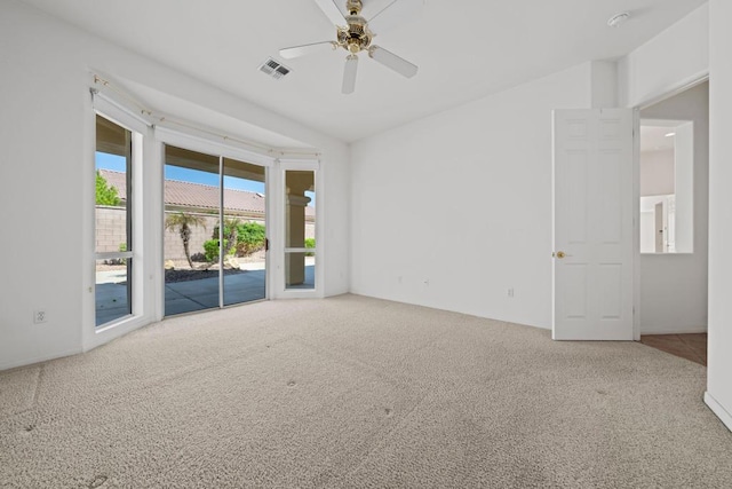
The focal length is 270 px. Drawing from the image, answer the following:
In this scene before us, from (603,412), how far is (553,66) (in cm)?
346

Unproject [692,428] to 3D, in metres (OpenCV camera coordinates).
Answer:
(1.86, 1.05, 1.56)

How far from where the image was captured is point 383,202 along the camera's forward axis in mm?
5121

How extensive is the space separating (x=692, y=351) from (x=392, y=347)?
9.65 ft

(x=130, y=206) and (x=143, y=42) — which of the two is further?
(x=130, y=206)

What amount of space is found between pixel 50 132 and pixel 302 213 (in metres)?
3.30

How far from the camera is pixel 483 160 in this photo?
386 cm

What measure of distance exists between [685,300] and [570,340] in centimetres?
171

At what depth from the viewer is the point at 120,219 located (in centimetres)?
340

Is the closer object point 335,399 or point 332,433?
point 332,433

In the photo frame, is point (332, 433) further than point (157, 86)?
No

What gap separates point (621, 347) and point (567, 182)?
1.77 metres

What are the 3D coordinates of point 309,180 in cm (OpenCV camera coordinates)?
(-110, -124, 532)

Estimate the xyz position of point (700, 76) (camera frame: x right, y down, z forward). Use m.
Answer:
(2.87, -1.44, 2.36)

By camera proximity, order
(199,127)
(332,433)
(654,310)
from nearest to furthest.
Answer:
(332,433) < (654,310) < (199,127)

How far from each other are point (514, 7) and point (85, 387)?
448cm

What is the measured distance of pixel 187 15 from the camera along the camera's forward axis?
7.98 ft

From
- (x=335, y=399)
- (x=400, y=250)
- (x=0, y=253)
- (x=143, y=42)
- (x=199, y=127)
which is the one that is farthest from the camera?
(x=400, y=250)

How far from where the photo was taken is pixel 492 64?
10.2ft

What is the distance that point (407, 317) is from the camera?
12.7 ft

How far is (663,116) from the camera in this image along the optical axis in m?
3.33

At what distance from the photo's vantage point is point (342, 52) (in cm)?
291

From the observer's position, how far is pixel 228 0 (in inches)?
89.3
